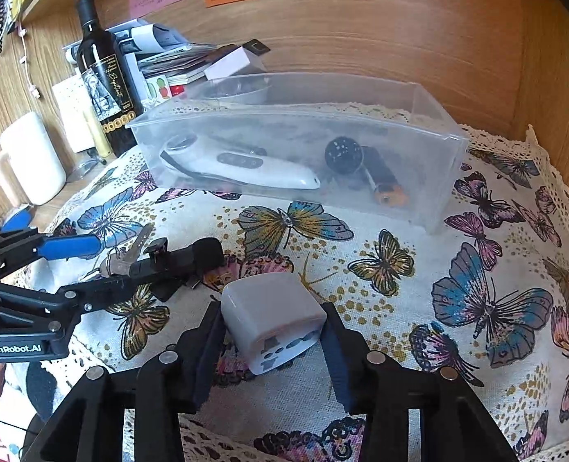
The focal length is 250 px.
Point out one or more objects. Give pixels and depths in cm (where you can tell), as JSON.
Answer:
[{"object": "white mug", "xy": [31, 160]}, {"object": "white plug adapter", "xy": [272, 322], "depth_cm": 8.6}]

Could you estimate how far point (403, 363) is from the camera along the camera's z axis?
0.10 m

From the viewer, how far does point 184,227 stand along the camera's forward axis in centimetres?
17.9

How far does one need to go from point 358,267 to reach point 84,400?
0.482ft

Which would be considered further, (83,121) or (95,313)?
(83,121)

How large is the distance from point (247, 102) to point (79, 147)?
34.4 cm

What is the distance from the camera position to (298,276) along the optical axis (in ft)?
0.47

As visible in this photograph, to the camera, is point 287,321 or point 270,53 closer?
point 287,321

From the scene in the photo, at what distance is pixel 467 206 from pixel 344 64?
0.939 feet

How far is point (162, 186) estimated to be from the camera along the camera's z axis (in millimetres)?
224

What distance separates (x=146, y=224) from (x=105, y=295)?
0.08m

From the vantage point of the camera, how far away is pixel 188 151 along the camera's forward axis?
0.608 feet

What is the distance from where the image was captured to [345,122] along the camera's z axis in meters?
0.13

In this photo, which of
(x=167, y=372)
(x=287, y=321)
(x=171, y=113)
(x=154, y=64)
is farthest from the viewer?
(x=154, y=64)

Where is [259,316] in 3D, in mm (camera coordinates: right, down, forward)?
(-9, 31, 87)

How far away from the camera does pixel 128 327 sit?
0.12 meters

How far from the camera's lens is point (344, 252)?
0.504 feet

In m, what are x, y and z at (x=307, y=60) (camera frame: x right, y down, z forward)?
(0.040, -0.273, 0.336)
